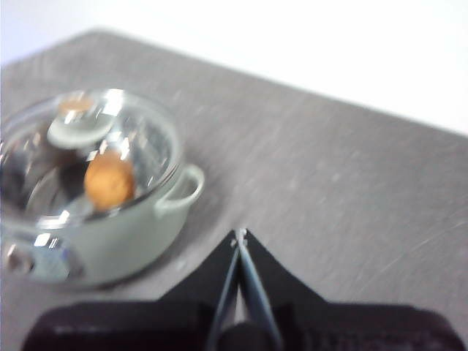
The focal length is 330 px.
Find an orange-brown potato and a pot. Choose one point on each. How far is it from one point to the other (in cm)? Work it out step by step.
Orange-brown potato: at (110, 182), depth ≈ 41.5 cm
Pot: at (66, 237), depth ≈ 34.1 cm
Gap in the image plane ≈ 5.7 cm
Depth gap = 41.5 - 34.1 = 7.4 cm
Distance = √(gap in the image plane² + depth gap²) = √(5.7² + 7.4²) = 9.3 cm
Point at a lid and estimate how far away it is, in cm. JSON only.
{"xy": [85, 153], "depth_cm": 50.4}
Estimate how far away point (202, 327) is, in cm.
6.1
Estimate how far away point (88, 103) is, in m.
0.375
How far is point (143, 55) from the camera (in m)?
0.905
